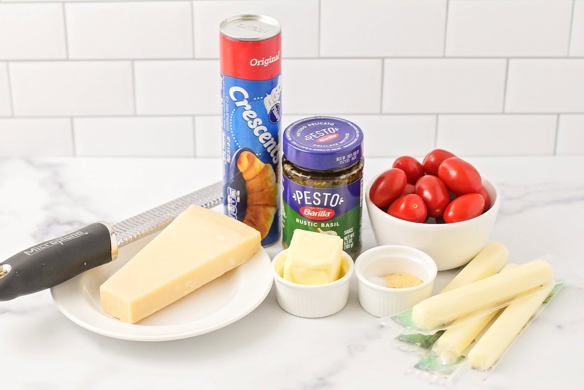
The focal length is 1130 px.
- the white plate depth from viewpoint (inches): 34.1
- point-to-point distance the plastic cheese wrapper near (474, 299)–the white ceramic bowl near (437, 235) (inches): 2.9
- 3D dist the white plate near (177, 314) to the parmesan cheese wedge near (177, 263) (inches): 1.5
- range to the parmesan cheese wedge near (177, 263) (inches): 34.2
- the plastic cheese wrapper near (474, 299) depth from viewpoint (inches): 32.8
